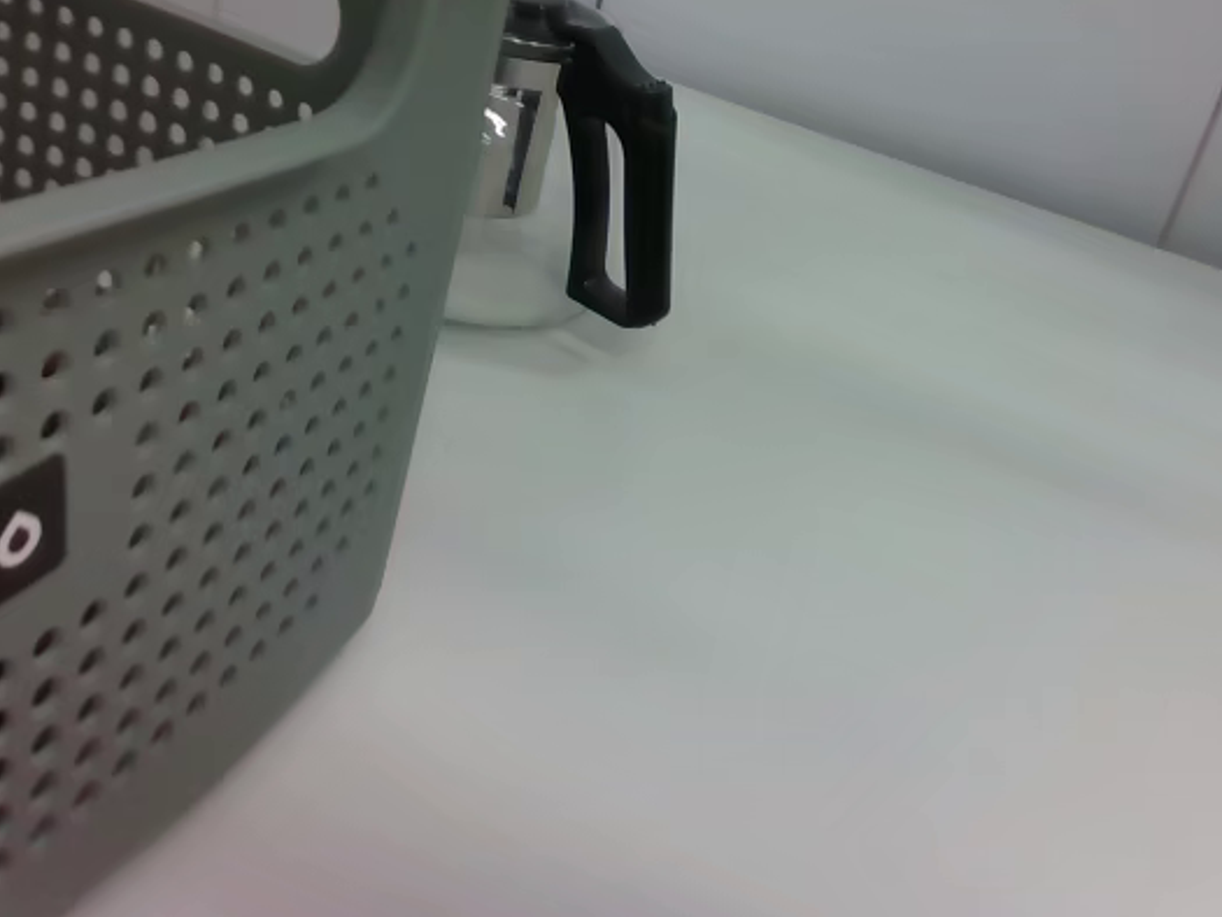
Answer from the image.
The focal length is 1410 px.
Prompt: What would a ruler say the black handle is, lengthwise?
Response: 10.8 centimetres

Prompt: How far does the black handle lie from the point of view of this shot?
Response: 49.7 centimetres

